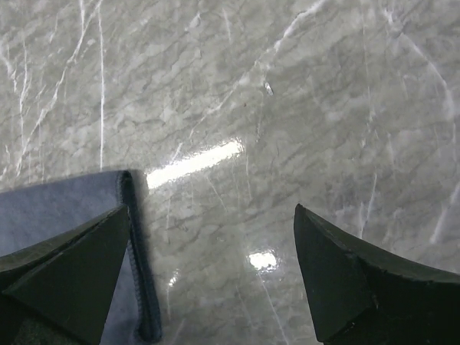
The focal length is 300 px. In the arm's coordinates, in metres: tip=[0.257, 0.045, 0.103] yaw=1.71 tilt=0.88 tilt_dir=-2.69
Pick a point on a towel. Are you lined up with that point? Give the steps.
Towel: at (11, 221)
Spot straight below the gripper: (256, 195)
Error right in the image ≈ -0.258 m
Error up in the image ≈ -0.035 m
Image right, in the arm's axes = (cos(yaw), sin(yaw)) = (cos(1.71), sin(1.71)) = (-0.139, 0.990)
Image up, in the arm's axes = (-sin(yaw), cos(yaw)) = (-0.990, -0.139)
Move = error right × image right + error up × image up = -0.258 × (-0.139, 0.990) + (-0.035) × (-0.990, -0.139) = (0.071, -0.251) m
Target = tip + move = (0.257, 0.045) + (0.071, -0.251) = (0.328, -0.206) m
Length of the move = √(0.071² + (-0.251)²) = 0.261 m
Lined up (within 0.02 m)? 0.261 ≥ 0.02, so no
